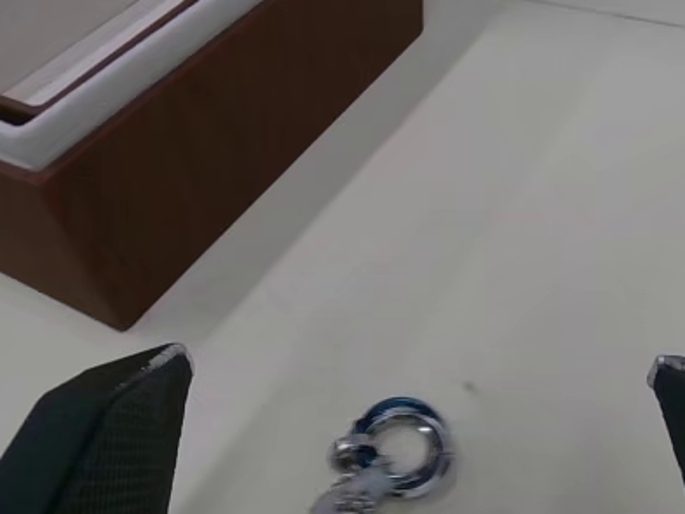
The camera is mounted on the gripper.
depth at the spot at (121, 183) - 0.166 metres
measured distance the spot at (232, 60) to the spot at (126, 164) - 0.043 metres
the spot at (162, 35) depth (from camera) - 0.169 metres
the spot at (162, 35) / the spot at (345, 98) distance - 0.085 metres
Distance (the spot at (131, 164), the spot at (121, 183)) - 0.005 metres
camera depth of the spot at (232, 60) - 0.186 metres
